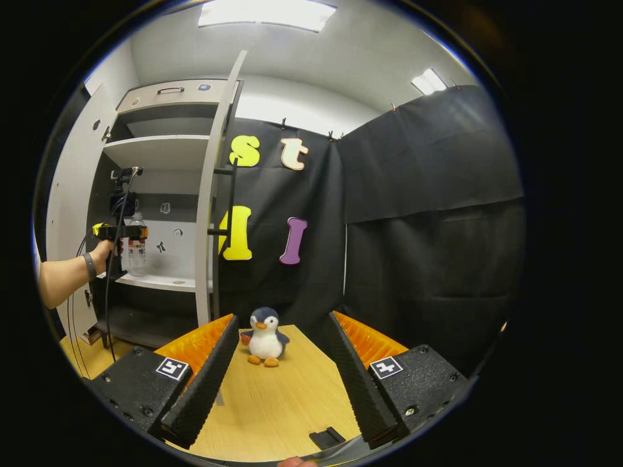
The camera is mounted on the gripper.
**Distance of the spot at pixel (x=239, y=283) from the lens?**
98.9 centimeters

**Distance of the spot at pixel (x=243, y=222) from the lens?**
100.3 centimeters

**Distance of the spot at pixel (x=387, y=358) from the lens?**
7.0 centimeters

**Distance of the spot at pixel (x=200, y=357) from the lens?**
7.1 centimeters

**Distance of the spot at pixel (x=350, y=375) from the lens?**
7.8 centimeters

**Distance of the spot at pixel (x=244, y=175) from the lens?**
102.4 centimeters

